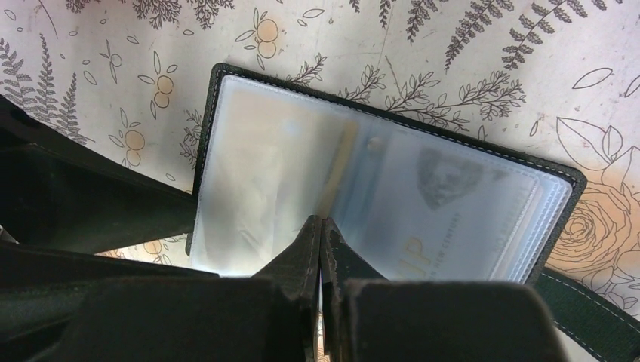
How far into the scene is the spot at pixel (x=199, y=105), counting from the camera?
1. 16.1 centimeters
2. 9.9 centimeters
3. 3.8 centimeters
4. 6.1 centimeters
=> 1
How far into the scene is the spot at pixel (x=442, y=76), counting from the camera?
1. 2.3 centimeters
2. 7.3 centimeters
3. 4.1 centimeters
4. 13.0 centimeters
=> 4
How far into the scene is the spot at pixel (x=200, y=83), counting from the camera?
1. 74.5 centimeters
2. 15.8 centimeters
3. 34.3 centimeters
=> 2
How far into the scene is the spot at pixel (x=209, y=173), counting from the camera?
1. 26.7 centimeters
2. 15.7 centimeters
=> 2
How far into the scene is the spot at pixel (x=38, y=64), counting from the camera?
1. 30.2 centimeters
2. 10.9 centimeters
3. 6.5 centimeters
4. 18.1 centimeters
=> 4
